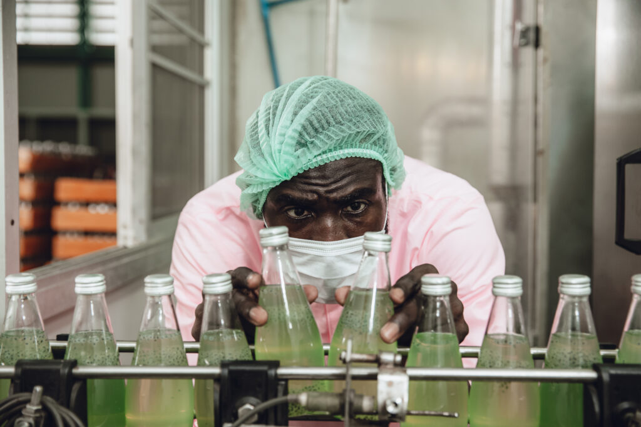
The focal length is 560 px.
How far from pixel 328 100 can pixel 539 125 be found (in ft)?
5.65

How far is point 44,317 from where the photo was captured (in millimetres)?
1396

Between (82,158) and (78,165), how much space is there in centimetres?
21

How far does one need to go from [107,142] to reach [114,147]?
12 centimetres

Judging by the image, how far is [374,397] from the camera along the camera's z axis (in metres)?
0.66

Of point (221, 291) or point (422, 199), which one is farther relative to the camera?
point (422, 199)

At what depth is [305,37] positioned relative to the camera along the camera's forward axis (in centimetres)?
287

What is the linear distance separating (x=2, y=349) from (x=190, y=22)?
2289 mm

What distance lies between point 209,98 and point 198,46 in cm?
27

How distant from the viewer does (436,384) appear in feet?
2.44

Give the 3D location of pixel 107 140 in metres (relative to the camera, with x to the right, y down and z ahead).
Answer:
(-2.77, -0.94, 7.24)

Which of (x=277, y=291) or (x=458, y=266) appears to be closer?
(x=277, y=291)

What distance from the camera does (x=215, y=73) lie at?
2.99 meters

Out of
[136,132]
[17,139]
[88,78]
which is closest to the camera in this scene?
[17,139]

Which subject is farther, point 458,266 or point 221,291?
point 458,266

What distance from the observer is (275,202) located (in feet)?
3.68

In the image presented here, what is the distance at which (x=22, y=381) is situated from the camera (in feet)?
2.27

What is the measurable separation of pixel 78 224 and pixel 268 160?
2405 millimetres

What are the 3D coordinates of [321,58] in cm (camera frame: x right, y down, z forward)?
(0, -80, 287)

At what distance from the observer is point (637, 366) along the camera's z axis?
2.17 ft

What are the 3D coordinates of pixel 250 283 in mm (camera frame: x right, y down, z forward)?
(-99, 100, 793)

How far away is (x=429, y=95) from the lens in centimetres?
278

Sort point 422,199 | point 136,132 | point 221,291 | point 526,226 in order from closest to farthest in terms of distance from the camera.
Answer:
point 221,291 < point 422,199 < point 136,132 < point 526,226
